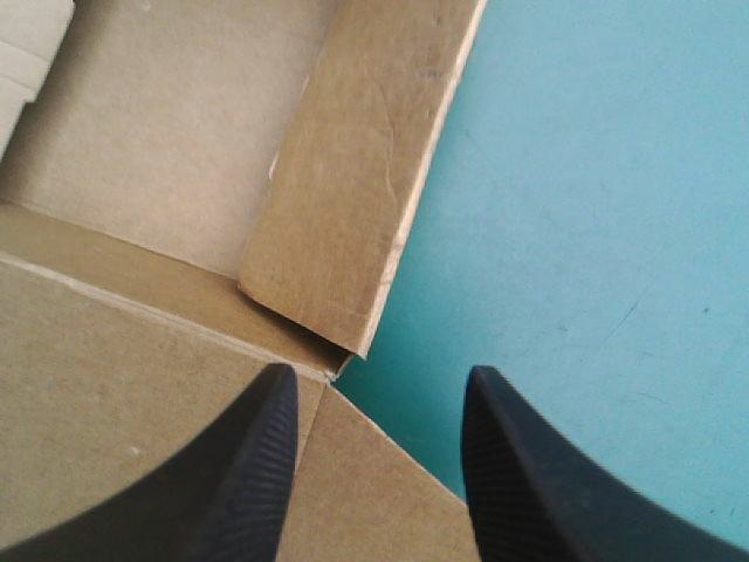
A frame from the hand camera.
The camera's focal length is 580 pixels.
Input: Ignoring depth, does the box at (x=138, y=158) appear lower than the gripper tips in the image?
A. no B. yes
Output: A
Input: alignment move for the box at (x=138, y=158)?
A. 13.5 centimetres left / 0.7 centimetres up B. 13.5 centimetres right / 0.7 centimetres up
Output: A
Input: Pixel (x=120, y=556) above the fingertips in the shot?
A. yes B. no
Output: B
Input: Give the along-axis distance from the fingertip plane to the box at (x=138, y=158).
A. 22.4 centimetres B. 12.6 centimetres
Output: A
